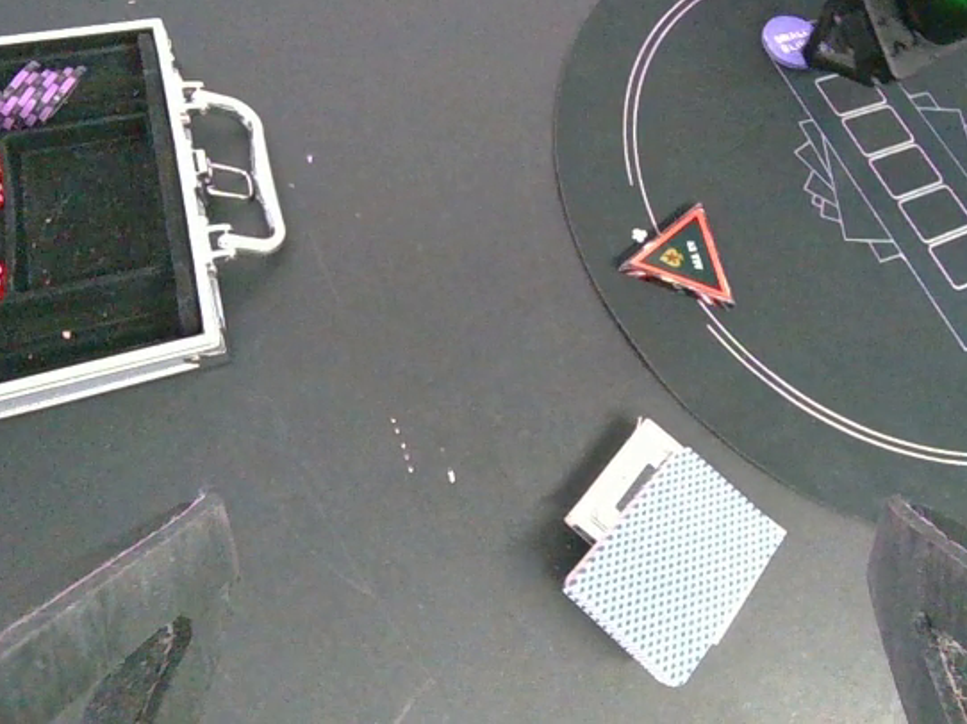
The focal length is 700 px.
Can you confirm the red triangular marker lies to the right of the end effector? Write 1 for yes and 0 for no.
Answer:
1
gap between jaw tips and the silver hinged case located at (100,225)? Round it.
Answer:
37 cm.
Please estimate how far the red triangular marker lies ahead of the gripper tips along its pointing axis. Round it.
Answer:
31 cm.
